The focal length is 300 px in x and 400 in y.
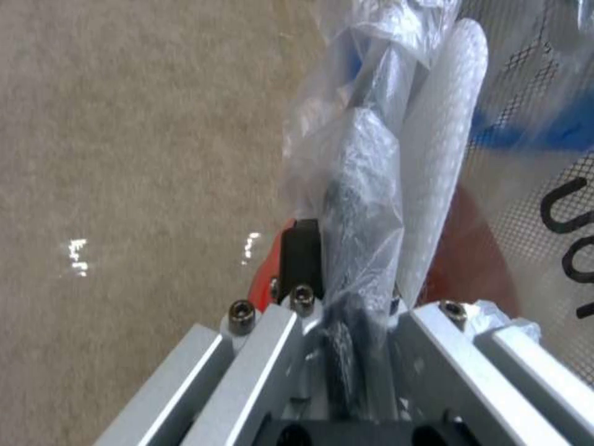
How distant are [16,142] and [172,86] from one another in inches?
9.50

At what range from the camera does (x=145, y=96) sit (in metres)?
0.541

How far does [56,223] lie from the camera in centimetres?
41.5

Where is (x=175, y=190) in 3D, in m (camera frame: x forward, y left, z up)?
(0.487, 0.195, 0.039)

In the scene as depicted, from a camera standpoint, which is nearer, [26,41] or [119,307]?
[119,307]

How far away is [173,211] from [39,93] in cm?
26.4

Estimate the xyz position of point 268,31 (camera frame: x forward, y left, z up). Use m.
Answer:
(0.716, 0.067, 0.340)

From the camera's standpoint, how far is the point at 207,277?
1.469ft

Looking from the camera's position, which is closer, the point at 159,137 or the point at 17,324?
the point at 17,324

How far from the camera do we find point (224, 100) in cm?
59.0

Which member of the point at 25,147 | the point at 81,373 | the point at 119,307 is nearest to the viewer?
the point at 81,373

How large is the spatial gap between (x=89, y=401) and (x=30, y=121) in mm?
341

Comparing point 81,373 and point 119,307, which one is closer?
point 81,373

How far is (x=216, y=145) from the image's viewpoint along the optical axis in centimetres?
54.5

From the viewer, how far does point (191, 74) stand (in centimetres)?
59.1

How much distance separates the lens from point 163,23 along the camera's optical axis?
0.623 m

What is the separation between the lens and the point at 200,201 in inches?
19.44

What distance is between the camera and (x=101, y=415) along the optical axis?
346 mm

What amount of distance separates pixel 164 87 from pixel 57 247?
0.907ft

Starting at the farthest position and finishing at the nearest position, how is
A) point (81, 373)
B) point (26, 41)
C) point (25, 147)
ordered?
point (26, 41) > point (25, 147) > point (81, 373)

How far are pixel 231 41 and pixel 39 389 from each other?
22.28 inches

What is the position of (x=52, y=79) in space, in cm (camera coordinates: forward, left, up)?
(50.1, 40.7, 17.9)

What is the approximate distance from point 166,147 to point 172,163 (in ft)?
0.088
